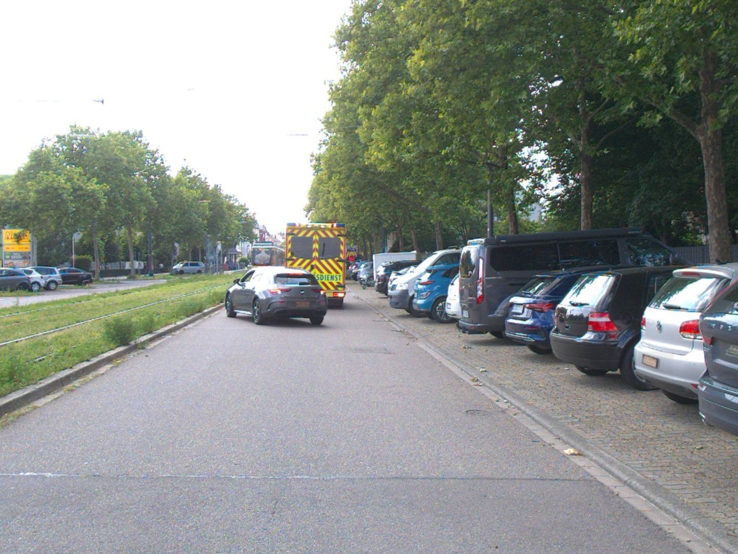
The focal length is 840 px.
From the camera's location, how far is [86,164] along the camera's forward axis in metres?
70.8

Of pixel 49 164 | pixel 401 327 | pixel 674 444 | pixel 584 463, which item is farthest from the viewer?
pixel 49 164

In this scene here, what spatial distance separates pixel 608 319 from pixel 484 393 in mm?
1743

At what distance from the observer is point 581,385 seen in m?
10.7

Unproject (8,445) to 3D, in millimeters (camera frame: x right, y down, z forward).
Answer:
(-3034, 1352, 7018)

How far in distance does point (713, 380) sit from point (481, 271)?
1023 centimetres

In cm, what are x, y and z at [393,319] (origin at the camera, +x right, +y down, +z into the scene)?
(71, 119, 2486)

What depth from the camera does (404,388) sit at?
10.8 m

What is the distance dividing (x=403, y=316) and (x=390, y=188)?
1459 inches

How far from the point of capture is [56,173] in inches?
2295

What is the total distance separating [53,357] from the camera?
12.3 m

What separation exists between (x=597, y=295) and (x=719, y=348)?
17.9 feet

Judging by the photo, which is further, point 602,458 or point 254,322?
point 254,322

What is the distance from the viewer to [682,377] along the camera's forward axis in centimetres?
812

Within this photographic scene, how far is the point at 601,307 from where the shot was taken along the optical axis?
10.3 meters

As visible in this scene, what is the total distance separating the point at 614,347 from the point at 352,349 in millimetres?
6433

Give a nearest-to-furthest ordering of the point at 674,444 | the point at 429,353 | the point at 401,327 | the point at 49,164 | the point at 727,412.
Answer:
the point at 727,412
the point at 674,444
the point at 429,353
the point at 401,327
the point at 49,164

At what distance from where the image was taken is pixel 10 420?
26.5 feet

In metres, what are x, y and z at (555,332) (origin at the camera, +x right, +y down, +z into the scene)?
(2.51, 0.71, 11.32)

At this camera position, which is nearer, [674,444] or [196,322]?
[674,444]

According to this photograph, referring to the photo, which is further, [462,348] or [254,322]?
[254,322]

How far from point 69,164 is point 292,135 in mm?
32927

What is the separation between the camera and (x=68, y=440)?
7.29 metres
